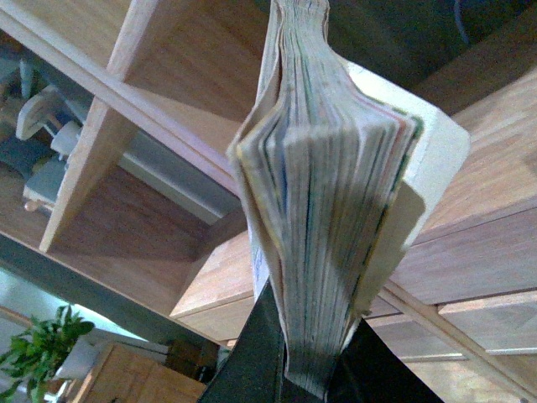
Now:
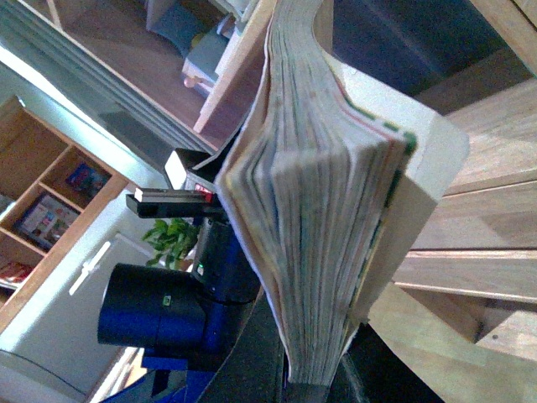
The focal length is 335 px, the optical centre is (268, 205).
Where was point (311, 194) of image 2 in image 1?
moved
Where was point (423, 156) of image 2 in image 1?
moved
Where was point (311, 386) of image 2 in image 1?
moved
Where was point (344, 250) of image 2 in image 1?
moved
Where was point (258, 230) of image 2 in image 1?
moved
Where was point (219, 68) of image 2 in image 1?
[61, 192]
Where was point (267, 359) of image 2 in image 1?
on the gripper
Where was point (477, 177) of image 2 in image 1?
hidden
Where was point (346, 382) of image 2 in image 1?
on the gripper
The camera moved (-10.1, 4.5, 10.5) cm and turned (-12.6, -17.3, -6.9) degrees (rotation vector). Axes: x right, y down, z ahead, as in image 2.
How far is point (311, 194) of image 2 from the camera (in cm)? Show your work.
Same point in image 1: it moved, so can't triangulate
Depth: about 6.0 cm
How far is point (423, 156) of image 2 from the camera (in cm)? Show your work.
Same point in image 1: it moved, so can't triangulate
Depth: about 6.6 cm
